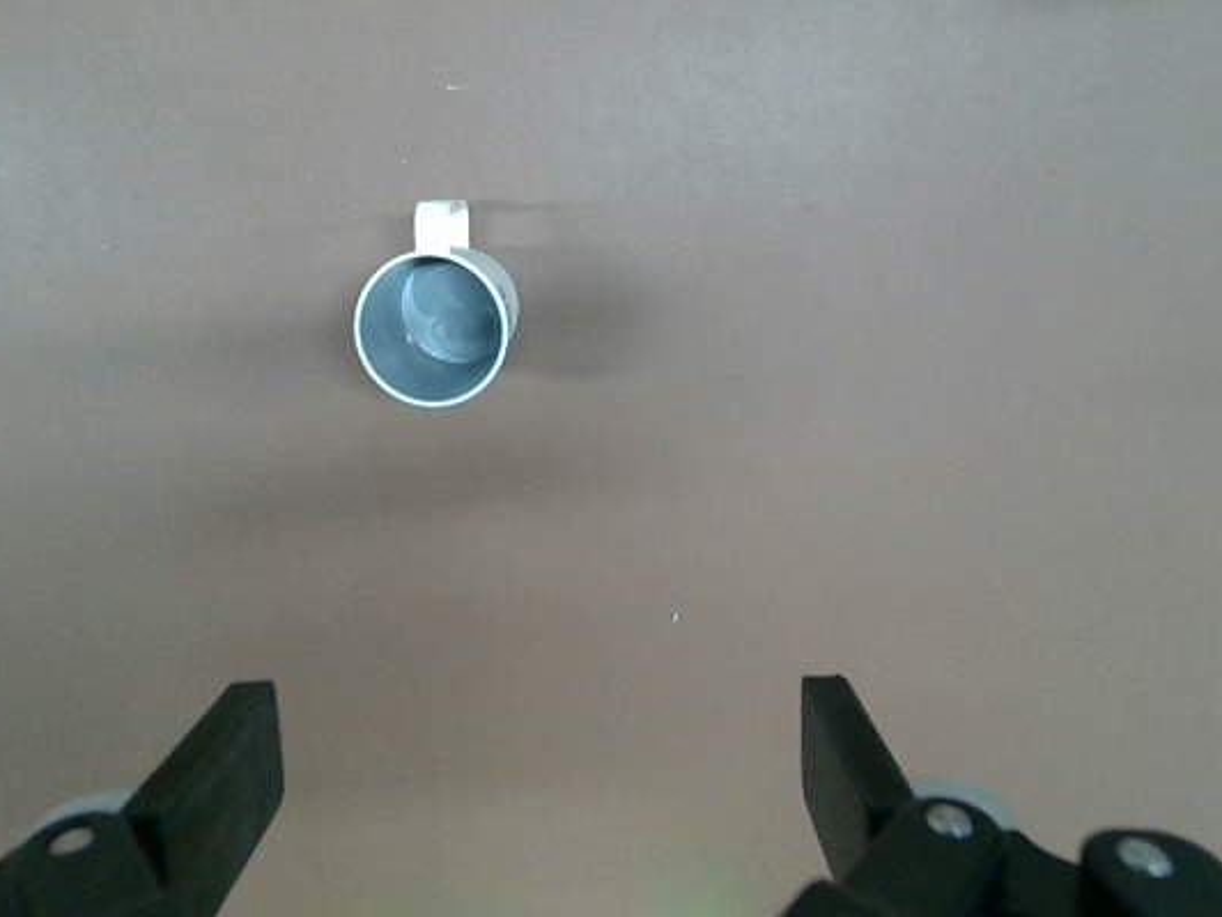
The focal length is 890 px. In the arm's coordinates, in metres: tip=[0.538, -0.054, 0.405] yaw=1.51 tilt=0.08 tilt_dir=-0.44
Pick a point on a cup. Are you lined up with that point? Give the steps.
Cup: at (435, 325)
Going straight down, the gripper lands at: (598, 340)
Offset right in the picture ≈ -0.103 m
Offset up in the picture ≈ 0.012 m
Picture right, in the arm's axes = (cos(yaw), sin(yaw)) = (cos(1.51), sin(1.51)) = (0.061, 0.998)
Picture up, in the arm's axes = (-sin(yaw), cos(yaw)) = (-0.998, 0.061)
Move = offset right × picture right + offset up × picture up = -0.103 × (0.061, 0.998) + 0.012 × (-0.998, 0.061) = (-0.018, -0.102) m
Goal = tip + move = (0.538, -0.054) + (-0.018, -0.102) = (0.520, -0.156) m
Length of the move = √((-0.018)² + (-0.102)²) = 0.104 m
Lined up (within 0.02 m)? 0.104 ≥ 0.02, so no
